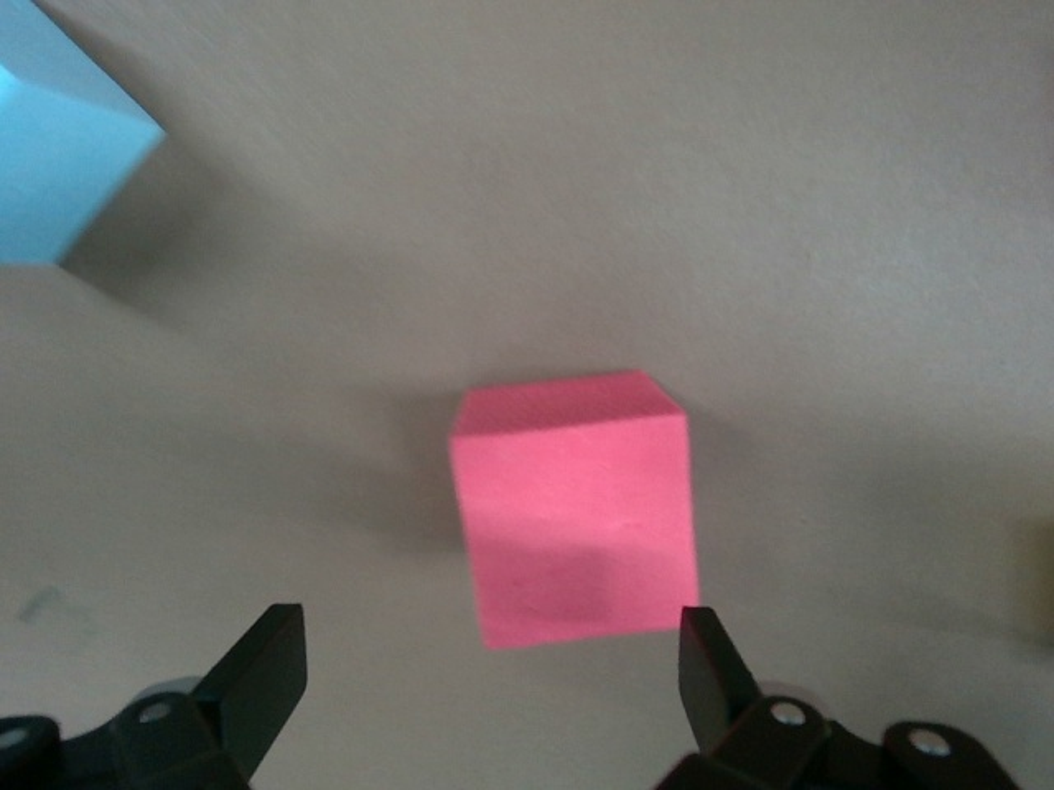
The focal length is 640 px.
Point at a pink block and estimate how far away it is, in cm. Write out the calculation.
Pixel: (572, 476)
Edge pixels: (463, 521), (691, 496)
Size in pixels = sqrt((691 - 463)^2 + (521 - 496)^2) = 229 px
True size ≈ 5.9 cm
Depth = focal length * true size / size in pixels = 640 * 5.9 / 229 = 16.5 cm
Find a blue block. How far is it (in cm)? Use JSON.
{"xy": [74, 132], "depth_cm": 16.4}
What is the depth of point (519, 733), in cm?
24.8
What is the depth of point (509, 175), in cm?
20.1
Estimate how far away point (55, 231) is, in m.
0.19
